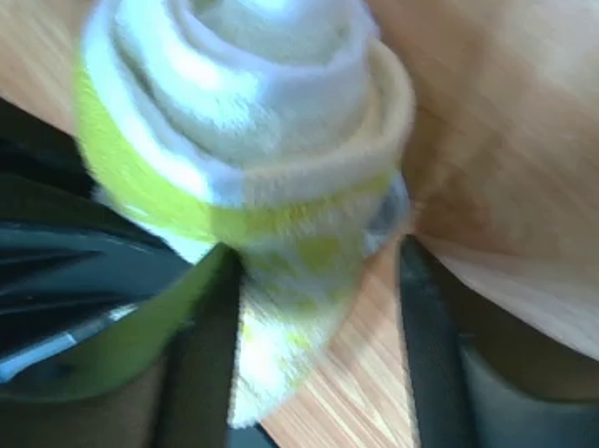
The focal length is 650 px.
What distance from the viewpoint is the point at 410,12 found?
0.121m

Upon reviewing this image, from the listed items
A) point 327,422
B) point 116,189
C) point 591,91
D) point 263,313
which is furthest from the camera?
point 327,422

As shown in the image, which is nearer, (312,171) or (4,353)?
(312,171)

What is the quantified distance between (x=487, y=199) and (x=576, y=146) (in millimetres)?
24

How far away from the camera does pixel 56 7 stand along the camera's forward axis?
0.230 metres

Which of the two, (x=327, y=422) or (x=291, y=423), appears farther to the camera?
(x=291, y=423)

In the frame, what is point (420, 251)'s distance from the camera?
0.132 m

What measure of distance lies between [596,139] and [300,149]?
5.0 cm

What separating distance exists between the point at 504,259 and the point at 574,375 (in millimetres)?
62

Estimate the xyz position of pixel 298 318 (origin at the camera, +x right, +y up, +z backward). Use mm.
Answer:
(0, -22, -154)

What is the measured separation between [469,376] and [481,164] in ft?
0.187

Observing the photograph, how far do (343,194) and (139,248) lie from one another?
0.061 meters

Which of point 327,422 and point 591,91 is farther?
point 327,422

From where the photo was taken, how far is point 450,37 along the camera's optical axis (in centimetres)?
11.7

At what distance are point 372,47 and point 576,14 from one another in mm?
37

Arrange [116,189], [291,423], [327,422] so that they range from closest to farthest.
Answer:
[116,189], [327,422], [291,423]

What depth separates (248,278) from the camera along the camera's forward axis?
143 mm

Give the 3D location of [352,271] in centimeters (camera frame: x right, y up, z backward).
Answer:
(1.2, -1.0, -14.3)

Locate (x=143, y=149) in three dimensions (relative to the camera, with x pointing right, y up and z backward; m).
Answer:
(-0.026, 0.013, -0.111)

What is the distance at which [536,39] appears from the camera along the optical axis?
0.105 m

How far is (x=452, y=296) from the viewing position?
10.6 centimetres

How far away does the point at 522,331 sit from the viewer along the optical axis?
9.2 centimetres

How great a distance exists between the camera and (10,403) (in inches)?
1.75
